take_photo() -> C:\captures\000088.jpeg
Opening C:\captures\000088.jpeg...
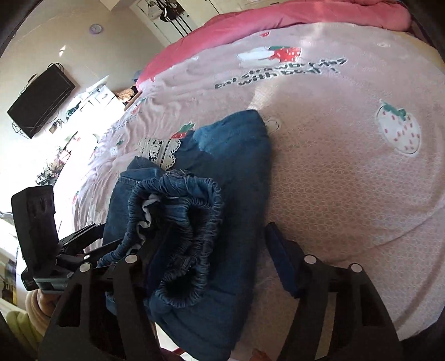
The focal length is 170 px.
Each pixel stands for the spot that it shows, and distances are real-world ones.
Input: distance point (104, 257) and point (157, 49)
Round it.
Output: About 3.60m.
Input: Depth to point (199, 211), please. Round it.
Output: Roughly 0.12m from the viewpoint.
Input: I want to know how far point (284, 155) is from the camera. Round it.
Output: 0.14m or so.
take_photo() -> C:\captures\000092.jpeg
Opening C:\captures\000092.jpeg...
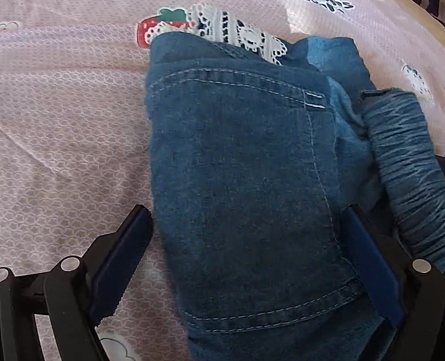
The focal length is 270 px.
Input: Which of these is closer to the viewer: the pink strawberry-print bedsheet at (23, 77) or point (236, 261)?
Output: Point (236, 261) is nearer.
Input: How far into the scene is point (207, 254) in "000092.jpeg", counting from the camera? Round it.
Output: That's 0.09m.
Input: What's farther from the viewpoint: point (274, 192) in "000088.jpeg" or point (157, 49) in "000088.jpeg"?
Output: It would be point (157, 49) in "000088.jpeg".
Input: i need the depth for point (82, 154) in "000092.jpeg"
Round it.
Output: Around 0.13m.
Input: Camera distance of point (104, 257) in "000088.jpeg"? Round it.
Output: Point (104, 257) in "000088.jpeg" sits about 0.11m away.
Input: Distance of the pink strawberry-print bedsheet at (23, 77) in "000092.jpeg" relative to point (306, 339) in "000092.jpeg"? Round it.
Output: Straight line: 0.21m.
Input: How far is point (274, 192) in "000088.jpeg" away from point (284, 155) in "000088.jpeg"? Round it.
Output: roughly 0.04m
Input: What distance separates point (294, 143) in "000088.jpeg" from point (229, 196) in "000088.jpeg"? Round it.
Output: That's roughly 0.08m.
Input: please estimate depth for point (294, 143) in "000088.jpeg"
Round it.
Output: Maybe 0.14m.
